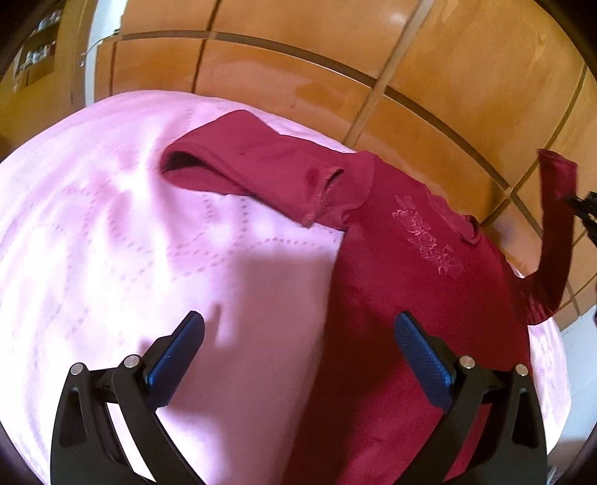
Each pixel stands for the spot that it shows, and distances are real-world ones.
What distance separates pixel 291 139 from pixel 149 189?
0.187 meters

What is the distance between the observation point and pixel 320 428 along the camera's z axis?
117 millimetres

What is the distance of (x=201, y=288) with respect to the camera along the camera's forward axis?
6.19 inches

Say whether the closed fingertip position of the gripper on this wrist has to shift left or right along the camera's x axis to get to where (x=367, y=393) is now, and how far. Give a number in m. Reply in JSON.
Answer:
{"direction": "right", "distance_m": 0.051}

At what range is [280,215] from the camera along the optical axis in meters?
0.228

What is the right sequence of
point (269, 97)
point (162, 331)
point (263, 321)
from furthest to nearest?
point (269, 97)
point (263, 321)
point (162, 331)

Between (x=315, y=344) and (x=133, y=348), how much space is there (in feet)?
0.426

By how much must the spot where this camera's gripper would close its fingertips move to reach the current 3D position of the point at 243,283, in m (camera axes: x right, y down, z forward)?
(-0.040, -0.009, 0.043)

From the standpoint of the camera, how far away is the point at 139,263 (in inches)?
5.83

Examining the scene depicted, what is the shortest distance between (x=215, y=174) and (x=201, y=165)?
0.062 feet

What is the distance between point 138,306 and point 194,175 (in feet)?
0.467

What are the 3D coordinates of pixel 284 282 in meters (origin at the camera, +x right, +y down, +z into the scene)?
(-0.008, 0.027, 0.186)

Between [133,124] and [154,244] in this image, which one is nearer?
[154,244]

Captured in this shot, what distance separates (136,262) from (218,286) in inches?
2.79

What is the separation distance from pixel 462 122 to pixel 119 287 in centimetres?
53.8

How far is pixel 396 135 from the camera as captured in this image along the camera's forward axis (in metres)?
0.366

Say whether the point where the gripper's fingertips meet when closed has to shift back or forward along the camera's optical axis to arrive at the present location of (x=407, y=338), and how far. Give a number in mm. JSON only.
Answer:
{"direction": "back", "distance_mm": 38}

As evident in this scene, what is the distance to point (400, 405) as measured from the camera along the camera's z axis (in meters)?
0.130

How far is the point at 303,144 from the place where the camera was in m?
0.281

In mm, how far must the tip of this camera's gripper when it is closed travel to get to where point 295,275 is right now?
64

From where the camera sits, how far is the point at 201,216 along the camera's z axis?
0.200 m

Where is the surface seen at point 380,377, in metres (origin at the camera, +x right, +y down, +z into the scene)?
(0.062, 0.093, 0.142)

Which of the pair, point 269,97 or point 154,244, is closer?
point 154,244

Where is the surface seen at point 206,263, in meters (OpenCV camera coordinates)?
(-0.069, 0.010, 0.170)

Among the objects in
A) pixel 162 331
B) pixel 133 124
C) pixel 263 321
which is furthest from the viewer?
pixel 133 124

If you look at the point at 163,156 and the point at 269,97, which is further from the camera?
the point at 269,97

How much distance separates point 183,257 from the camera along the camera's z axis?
0.166 meters
